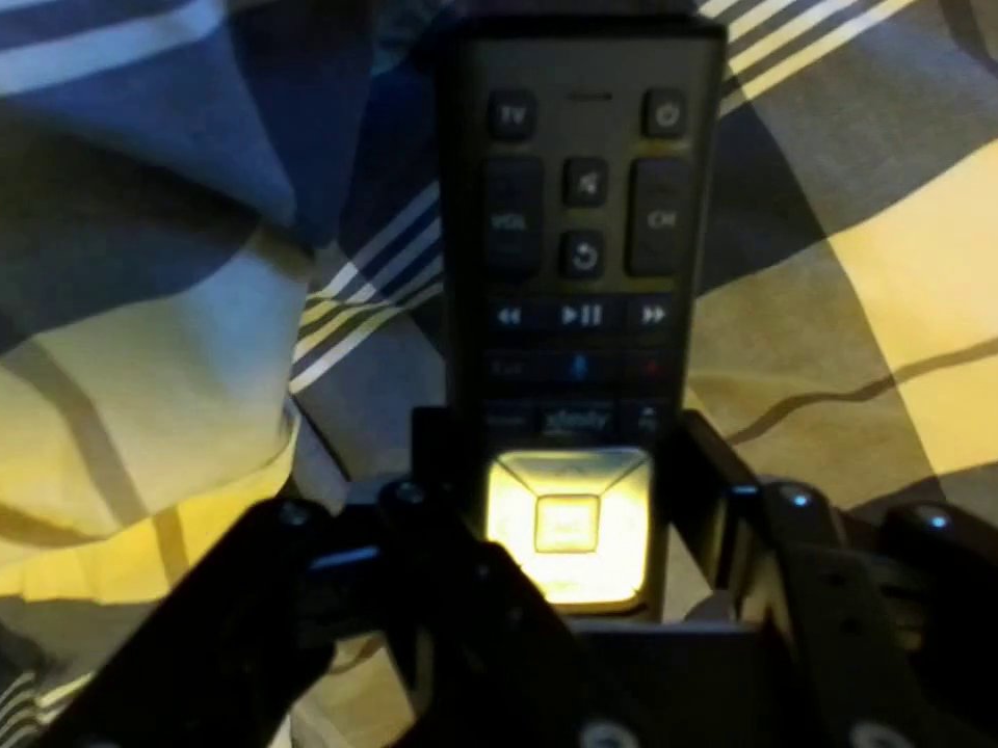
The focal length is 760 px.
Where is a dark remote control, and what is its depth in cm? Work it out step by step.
Position in the image: (574, 95)
Endpoints: (444, 236), (700, 236)
Size in the image = 700 - 444 = 256 px
Actual size ≈ 4.5 cm
Depth = focal length × actual size / size in the image = 760 × 4.5 / 256 = 13.4 cm
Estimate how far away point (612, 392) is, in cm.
14.4
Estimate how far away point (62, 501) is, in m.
0.195
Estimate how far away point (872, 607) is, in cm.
9.1
